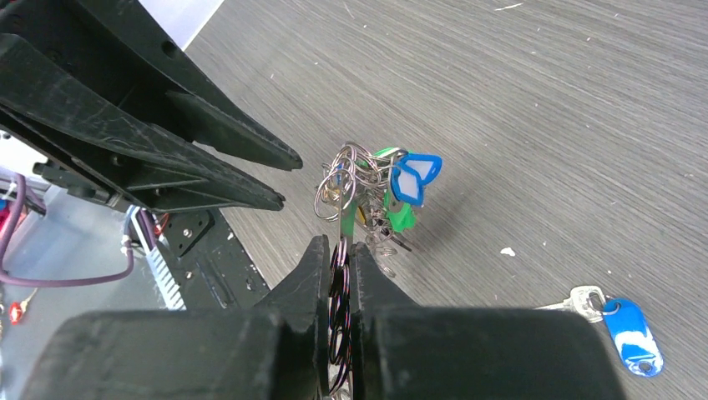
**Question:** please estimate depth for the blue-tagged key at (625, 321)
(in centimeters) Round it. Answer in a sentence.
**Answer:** The blue-tagged key at (625, 321) is at a depth of 24 cm.

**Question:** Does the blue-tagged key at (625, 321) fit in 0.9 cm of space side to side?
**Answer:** no

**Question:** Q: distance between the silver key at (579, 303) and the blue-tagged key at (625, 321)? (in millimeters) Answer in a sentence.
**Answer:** A string stretched from the silver key at (579, 303) to the blue-tagged key at (625, 321) would measure 28 mm.

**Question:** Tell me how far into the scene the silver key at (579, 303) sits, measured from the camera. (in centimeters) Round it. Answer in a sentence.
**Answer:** In camera coordinates, the silver key at (579, 303) has a depth of 25 cm.

